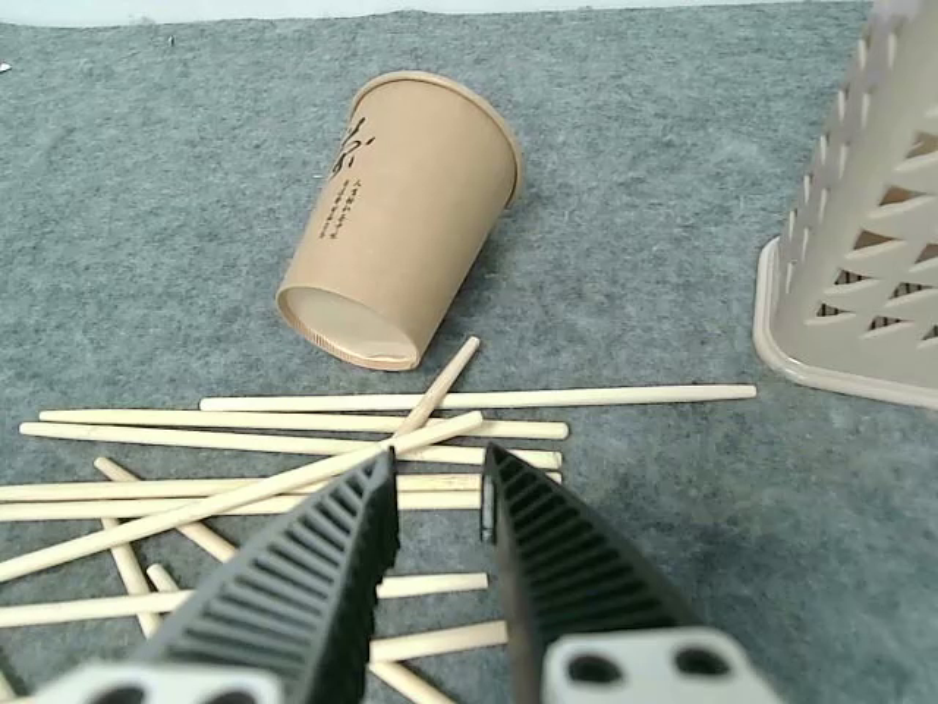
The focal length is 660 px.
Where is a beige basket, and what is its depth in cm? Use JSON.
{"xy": [863, 279], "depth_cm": 17.5}
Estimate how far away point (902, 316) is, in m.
0.178
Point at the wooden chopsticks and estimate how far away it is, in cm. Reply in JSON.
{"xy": [441, 399], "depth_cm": 22.0}
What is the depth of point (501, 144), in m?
0.224
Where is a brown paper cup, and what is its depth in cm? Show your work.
Position in the image: (399, 220)
Edge pixels: (331, 353), (464, 87)
Size in pixels = sqrt((464 - 331)^2 + (353 - 87)^2) = 297 px
True size ≈ 10.0 cm
Depth = focal length * true size / size in pixels = 660 * 10.0 / 297 = 22.2 cm
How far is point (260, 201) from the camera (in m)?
0.296
